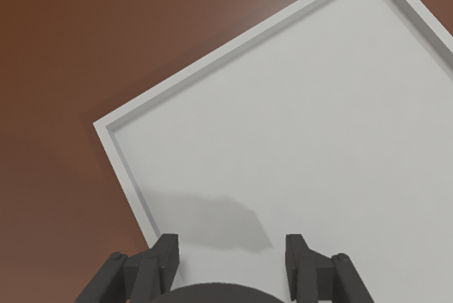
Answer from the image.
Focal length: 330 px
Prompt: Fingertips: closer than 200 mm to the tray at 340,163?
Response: Yes.

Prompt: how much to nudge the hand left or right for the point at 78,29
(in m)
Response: Left: 0.114 m.

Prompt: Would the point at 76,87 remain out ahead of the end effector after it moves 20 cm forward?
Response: No.

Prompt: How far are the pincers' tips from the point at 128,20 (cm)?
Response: Approx. 17.1 cm.

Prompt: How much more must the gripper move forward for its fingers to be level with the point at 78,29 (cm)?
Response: Approx. 10.0 cm.

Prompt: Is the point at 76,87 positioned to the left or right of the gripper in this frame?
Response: Left.

